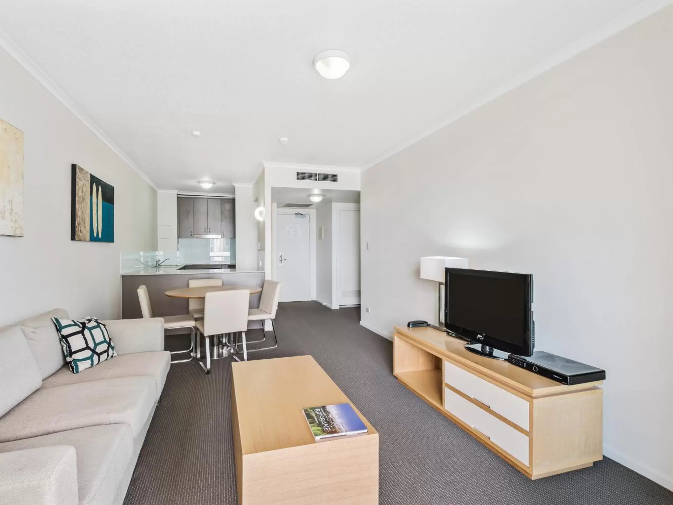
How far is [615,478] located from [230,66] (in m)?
3.38

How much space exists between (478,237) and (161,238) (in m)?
6.24

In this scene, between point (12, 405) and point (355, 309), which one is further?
point (355, 309)

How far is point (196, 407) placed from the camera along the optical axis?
260 centimetres

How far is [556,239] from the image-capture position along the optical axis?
7.49 ft

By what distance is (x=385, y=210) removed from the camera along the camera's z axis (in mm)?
4555

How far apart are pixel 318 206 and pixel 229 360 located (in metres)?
4.37

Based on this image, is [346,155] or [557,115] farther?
[346,155]

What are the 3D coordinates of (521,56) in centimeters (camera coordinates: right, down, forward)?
(124, -131, 228)

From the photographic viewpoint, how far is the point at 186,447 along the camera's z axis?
208 cm

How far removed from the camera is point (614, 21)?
1944 millimetres

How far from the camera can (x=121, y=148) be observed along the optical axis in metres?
4.11

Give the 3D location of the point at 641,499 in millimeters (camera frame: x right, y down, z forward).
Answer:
(1507, 1220, 1704)

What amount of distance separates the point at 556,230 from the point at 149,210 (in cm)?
628

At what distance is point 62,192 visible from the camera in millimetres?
2682

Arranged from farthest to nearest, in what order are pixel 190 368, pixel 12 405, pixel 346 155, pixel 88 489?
pixel 346 155
pixel 190 368
pixel 12 405
pixel 88 489

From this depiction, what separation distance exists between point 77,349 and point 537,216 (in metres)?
3.26

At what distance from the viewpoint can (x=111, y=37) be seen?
195 cm

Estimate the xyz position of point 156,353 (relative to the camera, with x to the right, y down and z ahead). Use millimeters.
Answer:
(-1385, 774, 2519)

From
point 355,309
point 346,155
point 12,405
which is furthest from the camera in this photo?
point 355,309

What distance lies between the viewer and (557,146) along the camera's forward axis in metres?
2.28

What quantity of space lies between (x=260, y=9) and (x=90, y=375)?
236 cm

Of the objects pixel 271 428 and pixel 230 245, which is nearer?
pixel 271 428
